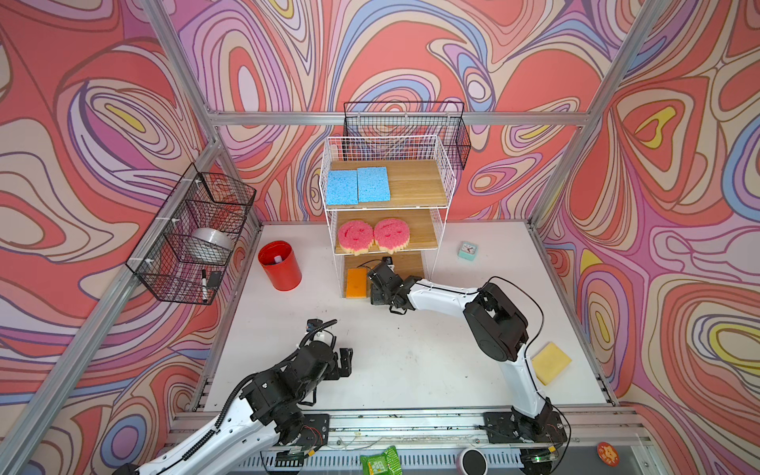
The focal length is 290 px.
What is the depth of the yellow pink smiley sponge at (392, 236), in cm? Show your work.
True span ≈ 10.3 cm
Edges: (374, 236), (411, 236)
Apparent span = 411 - 374 = 37 px
Depth = focal length * true span / apparent span = 290 * 10.3 / 37 = 80.7 cm
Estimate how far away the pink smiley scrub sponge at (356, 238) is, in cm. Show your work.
True span ≈ 9.7 cm
Edges: (338, 238), (373, 238)
Apparent span = 373 - 338 = 35 px
Depth = focal length * true span / apparent span = 290 * 9.7 / 35 = 80.4 cm
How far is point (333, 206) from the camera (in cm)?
69.1
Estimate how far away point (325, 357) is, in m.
0.587
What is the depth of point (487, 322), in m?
0.540
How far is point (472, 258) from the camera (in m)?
1.109
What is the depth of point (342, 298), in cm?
99.1
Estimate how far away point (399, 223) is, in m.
0.833
